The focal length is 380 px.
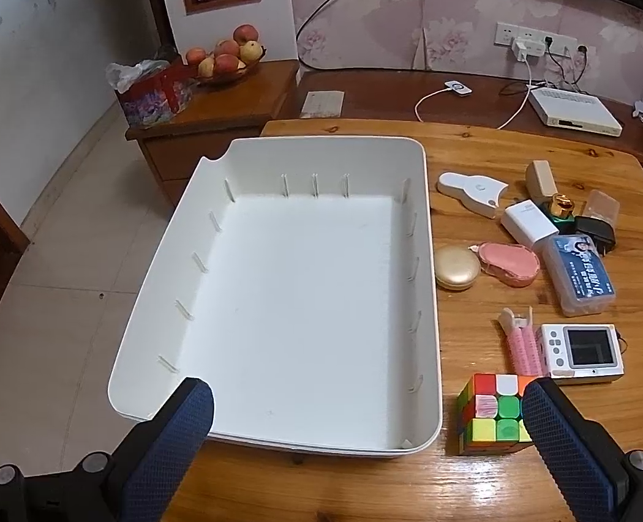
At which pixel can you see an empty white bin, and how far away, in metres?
(296, 294), 0.375 metres

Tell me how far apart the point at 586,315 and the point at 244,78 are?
114.1cm

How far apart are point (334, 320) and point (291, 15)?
3.722 feet

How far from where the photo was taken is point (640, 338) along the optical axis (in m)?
0.292

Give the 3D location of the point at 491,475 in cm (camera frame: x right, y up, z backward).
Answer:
(13.5, -17.6, -24.8)

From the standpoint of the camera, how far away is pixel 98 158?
1.844 metres

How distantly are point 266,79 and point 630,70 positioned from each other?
4.657 feet

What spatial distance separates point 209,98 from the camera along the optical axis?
1.041 metres

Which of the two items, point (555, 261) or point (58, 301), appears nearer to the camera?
point (555, 261)

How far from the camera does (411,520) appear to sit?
237 millimetres

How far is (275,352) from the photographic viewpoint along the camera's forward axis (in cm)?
33.9

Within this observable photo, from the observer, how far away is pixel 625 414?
0.250 m

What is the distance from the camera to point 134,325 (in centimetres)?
27.9

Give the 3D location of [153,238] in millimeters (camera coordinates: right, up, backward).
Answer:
(-664, 90, -1380)

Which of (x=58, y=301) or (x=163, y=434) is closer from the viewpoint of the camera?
(x=163, y=434)

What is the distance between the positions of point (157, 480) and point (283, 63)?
1.290 metres

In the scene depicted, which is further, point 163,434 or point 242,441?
point 242,441

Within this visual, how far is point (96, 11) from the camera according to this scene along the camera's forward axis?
1644 millimetres
